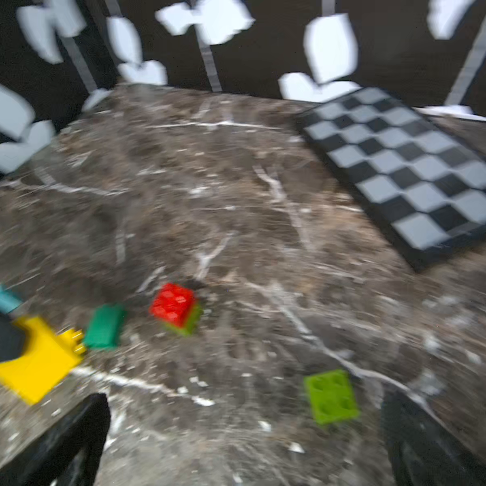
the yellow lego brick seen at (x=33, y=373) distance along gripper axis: 69 millimetres
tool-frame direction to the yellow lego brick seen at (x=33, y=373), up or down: down
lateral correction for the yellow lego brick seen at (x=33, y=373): left
